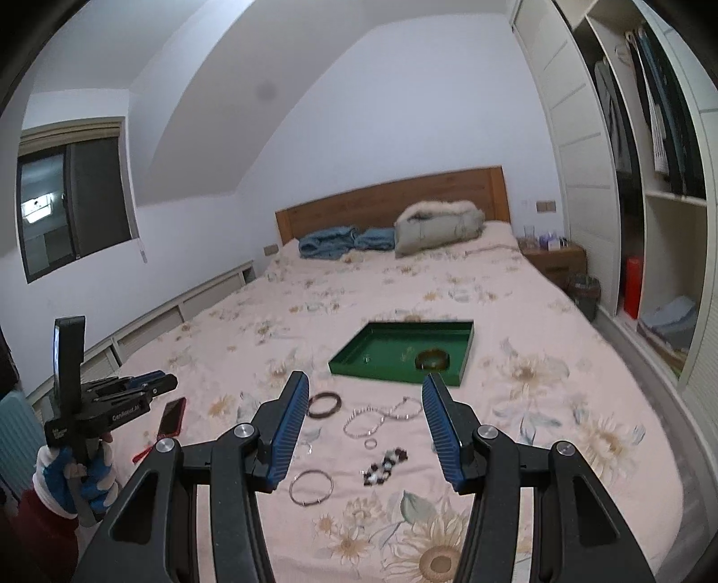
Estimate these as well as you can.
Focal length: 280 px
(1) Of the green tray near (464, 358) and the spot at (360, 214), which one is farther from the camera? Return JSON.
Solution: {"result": "spot at (360, 214)"}
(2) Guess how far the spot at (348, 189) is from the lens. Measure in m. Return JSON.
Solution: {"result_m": 2.046}
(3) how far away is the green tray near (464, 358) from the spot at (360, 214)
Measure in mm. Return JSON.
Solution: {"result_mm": 1751}
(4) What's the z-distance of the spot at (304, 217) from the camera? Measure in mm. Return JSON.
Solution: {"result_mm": 2197}
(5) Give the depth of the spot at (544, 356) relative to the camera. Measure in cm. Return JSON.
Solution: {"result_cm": 48.0}
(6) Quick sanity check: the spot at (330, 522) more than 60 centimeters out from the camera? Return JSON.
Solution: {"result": false}
